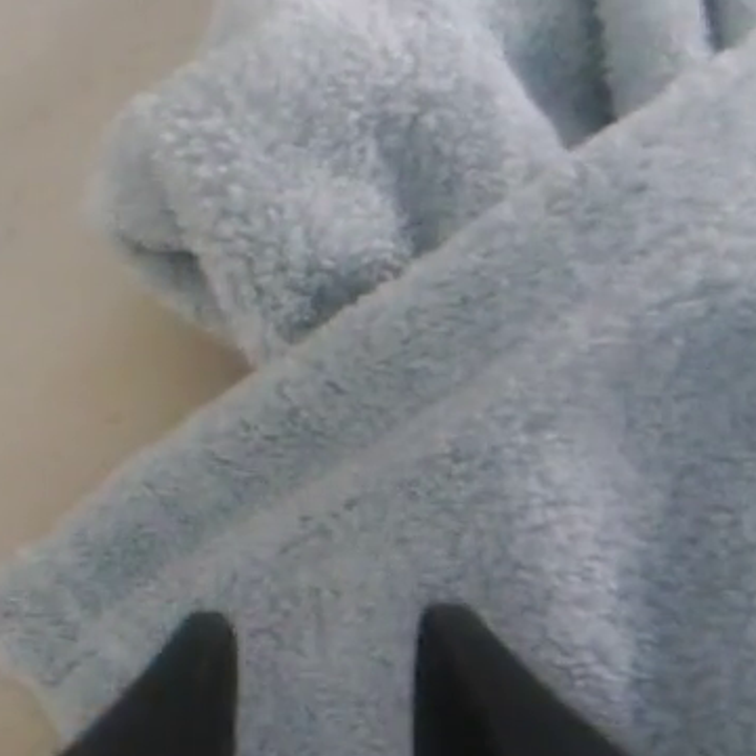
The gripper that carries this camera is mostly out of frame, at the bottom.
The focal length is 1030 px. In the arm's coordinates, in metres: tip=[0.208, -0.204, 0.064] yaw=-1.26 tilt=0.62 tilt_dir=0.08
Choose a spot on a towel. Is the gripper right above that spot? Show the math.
Towel: at (620, 397)
Where the gripper would land: (284, 724)
Error right in the picture ≈ 0.049 m
Error up in the picture ≈ 0.049 m
Picture right, in the arm's axes = (cos(yaw), sin(yaw)) = (cos(-1.26), sin(-1.26)) = (0.306, -0.952)
Picture up, in the arm's axes = (-sin(yaw), cos(yaw)) = (0.952, 0.306)
Move = error right × picture right + error up × picture up = 0.049 × (0.306, -0.952) + 0.049 × (0.952, 0.306) = (0.062, -0.032) m
Target = tip + move = (0.208, -0.204) + (0.062, -0.032) = (0.270, -0.236) m
Length of the move = √(0.062² + (-0.032)²) = 0.070 m
Lined up (within 0.02 m)? 0.070 ≥ 0.02, so no
